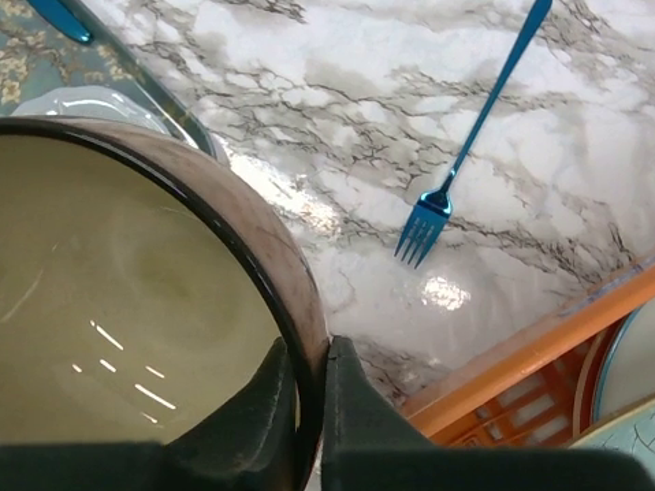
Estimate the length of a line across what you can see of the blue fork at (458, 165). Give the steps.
Physical size ≈ 20.8 cm
Edge pixels: (404, 260), (552, 1)
Size in pixels = √((552 − 404)² + (260 − 1)²) = 298 px
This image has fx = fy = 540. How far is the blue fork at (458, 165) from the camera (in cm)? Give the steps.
Depth = focal length × physical size / size in pixels = 540 × 20.8 / 298 = 37.7 cm
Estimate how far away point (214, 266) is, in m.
0.175
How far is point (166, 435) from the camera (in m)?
0.183
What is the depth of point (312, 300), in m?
0.138
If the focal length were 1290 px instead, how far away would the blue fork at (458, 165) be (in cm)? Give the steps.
Depth = focal length × physical size / size in pixels = 1290 × 20.8 / 298 = 90.0 cm
